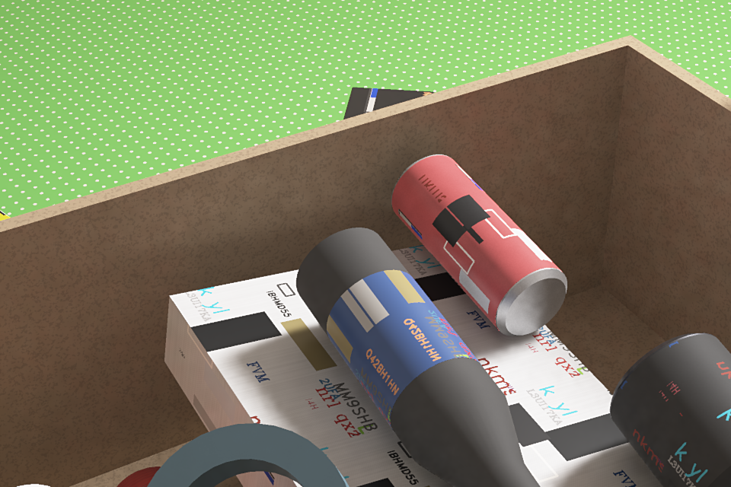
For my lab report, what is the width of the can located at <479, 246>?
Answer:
~5.2 centimetres
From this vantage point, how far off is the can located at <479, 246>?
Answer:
~85.7 centimetres
